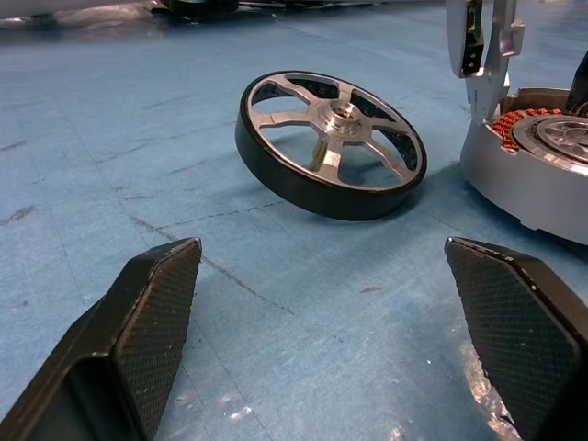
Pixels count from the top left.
In this picture, how far from the camera is the spoked rotor at (329, 141)? Roughly is fine.
14 cm
distance from the spot at pixel (148, 395) to the spoked rotor at (329, 141)? Roughly is fine.
11 cm
From where this photo was taken, how far away is the spot at pixel (170, 325)? Roughly is fine.
8 cm
Which one is closer to the lens, the spot at pixel (363, 324) or the spot at pixel (148, 395), in this image?
the spot at pixel (148, 395)
In this photo, does the spot at pixel (151, 273) lie less than 20 cm from the point the shot was taken from? (yes/no)
yes
Checking: how far is the spot at pixel (503, 152) from my camera right now? Roughly is fine.
14 cm
Can you tell how far the spot at pixel (93, 80) is from the camera? Roughly is fine.
27 cm
What distance separates the spot at pixel (244, 405) from the camera? Roughly is fine.
9 cm
